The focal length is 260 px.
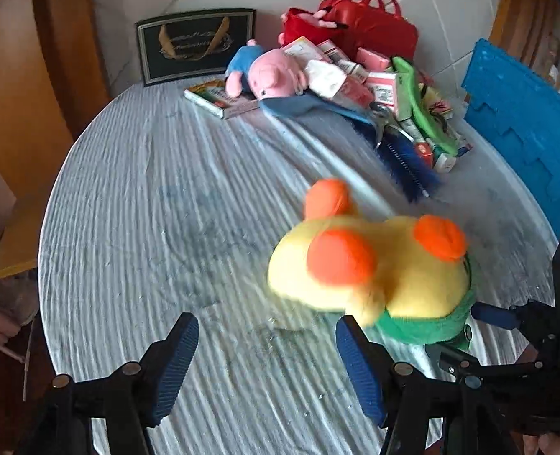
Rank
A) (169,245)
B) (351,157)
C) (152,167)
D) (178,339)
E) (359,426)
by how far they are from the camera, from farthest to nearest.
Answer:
(351,157) > (152,167) > (169,245) > (359,426) > (178,339)

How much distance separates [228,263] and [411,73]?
0.39m

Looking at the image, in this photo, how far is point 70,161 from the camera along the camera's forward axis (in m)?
0.31

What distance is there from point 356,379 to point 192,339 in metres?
0.07

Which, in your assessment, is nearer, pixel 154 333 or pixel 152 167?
pixel 154 333

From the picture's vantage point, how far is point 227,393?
0.545 feet

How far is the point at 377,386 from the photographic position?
0.06 meters

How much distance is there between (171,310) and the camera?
0.661 ft

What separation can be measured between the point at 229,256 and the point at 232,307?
0.166 ft

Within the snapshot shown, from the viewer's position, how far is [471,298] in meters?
0.14

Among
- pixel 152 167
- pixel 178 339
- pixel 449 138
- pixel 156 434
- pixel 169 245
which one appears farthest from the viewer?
pixel 449 138

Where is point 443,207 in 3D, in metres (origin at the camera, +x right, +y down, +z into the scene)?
(0.244, -0.036, 0.329)

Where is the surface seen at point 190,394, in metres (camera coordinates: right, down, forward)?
(-0.069, 0.130, 0.161)

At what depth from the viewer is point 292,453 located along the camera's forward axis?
140mm

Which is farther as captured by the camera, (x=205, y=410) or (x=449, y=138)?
(x=449, y=138)

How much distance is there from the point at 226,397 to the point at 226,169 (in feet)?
0.84

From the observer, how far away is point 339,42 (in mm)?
483

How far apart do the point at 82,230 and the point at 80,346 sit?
139 millimetres

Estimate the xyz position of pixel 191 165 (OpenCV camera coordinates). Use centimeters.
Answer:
(-11.4, -8.2, 31.4)

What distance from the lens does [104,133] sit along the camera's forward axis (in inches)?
14.06

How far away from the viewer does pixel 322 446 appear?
0.14 meters

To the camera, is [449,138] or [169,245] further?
[449,138]

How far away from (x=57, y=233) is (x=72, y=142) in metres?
0.41
